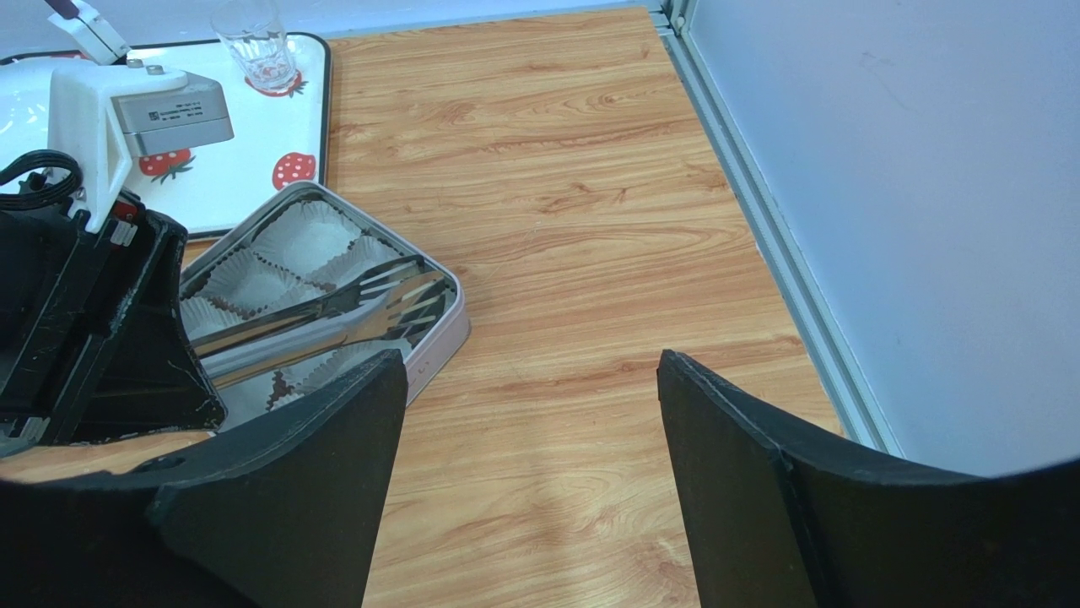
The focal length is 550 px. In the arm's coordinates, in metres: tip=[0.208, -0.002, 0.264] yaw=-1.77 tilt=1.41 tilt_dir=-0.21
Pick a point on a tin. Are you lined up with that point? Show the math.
Tin: pixel (438, 344)
Going straight down, the gripper lands at: (526, 517)
Offset right in the image ≈ -0.063 m
Offset up in the image ≈ 0.112 m
Image right, in the arm's axes = (cos(yaw), sin(yaw)) = (cos(-1.77), sin(-1.77)) = (-0.198, -0.980)
Image up, in the arm's axes = (-sin(yaw), cos(yaw)) = (0.980, -0.198)
Move = offset right × image right + offset up × image up = -0.063 × (-0.198, -0.980) + 0.112 × (0.980, -0.198) = (0.122, 0.040) m
New position = tip + move = (0.208, -0.002) + (0.122, 0.040) = (0.330, 0.038) m
Length of the move = √(0.122² + 0.040²) = 0.128 m
Lined up (within 0.02 m)? 0.128 ≥ 0.02, so no
